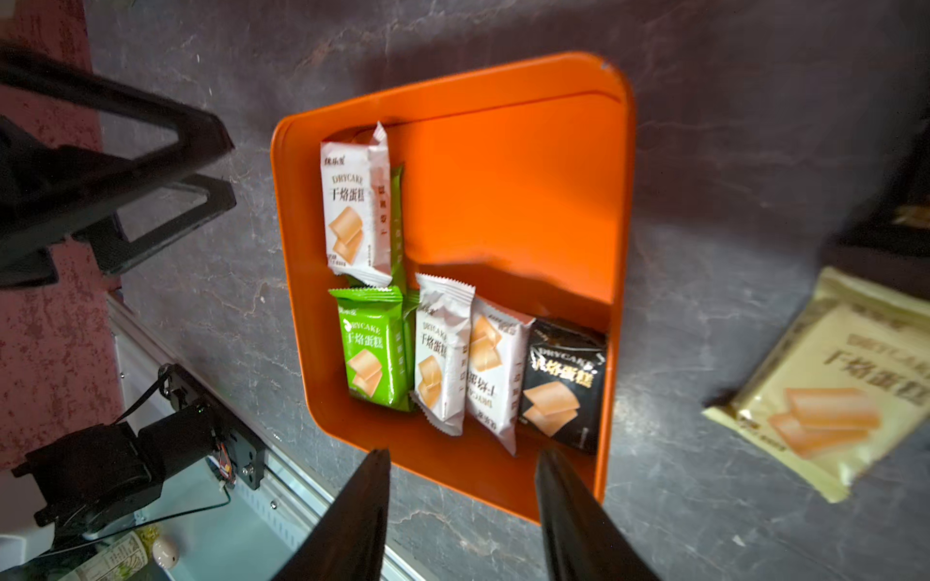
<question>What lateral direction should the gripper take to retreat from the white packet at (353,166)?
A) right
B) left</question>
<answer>A</answer>
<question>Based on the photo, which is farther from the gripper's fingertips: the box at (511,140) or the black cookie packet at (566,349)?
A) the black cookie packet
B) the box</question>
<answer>B</answer>
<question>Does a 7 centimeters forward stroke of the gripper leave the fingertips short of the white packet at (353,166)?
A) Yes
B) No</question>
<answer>A</answer>
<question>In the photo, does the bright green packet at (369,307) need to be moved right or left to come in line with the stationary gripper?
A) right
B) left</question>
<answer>A</answer>
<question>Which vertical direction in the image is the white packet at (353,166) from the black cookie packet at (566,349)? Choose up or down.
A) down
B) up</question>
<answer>B</answer>
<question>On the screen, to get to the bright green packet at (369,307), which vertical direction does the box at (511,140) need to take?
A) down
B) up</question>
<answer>A</answer>
